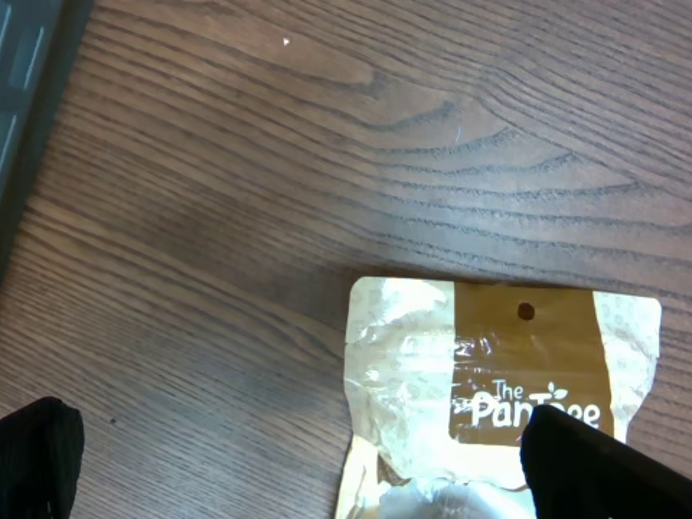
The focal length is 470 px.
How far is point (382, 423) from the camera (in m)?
0.197
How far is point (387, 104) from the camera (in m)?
0.223
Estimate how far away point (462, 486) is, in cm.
21.9
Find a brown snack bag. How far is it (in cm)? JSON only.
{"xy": [469, 352], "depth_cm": 18.8}
